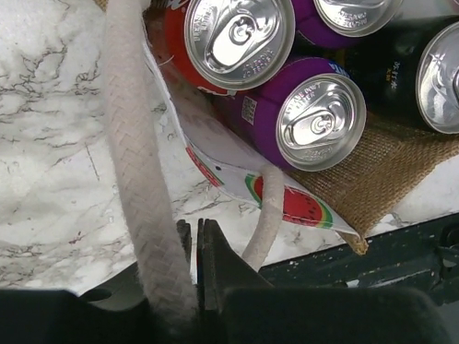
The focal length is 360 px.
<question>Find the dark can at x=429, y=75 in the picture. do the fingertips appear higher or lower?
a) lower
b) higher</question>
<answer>a) lower</answer>
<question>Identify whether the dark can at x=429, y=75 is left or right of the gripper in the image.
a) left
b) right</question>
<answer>b) right</answer>
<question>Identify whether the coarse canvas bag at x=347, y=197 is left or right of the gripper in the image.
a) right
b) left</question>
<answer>a) right</answer>
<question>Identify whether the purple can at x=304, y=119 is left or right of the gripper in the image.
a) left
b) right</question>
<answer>b) right</answer>
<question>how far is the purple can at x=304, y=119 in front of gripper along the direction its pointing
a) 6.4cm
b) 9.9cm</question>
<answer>a) 6.4cm</answer>
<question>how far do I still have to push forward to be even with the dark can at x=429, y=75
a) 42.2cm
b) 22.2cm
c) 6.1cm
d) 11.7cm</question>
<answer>c) 6.1cm</answer>
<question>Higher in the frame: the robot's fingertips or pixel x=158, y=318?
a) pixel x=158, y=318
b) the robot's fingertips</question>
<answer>b) the robot's fingertips</answer>
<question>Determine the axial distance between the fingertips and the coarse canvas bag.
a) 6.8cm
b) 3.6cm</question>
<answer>b) 3.6cm</answer>
